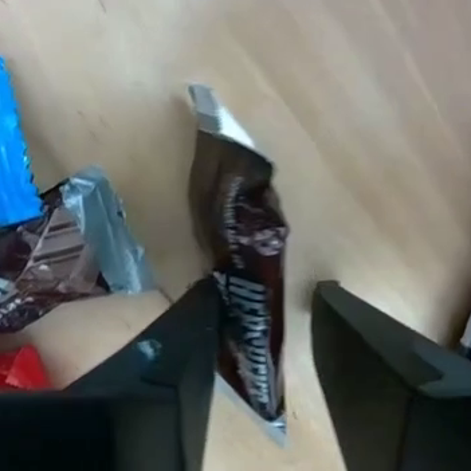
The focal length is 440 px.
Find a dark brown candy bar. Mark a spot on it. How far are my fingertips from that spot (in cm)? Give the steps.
Where the fingertips would meet: pixel (272, 301), depth ≈ 10.9 cm
Dark brown candy bar: pixel (238, 218), depth ≈ 8.4 cm
Ahead = object depth − fingertip depth = 8.4 − 10.9 = -2.5 cm
Right of the fingertips ≈ -0.9 cm
Down from the fingertips ≈ -2.0 cm
Total distance = √(ahead² + right² + down²) = √((-2.5)² + (-0.9)² + (-2.0)²) = 3.3 cm
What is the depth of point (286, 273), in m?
0.106
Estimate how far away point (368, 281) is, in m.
0.106
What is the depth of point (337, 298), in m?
0.091
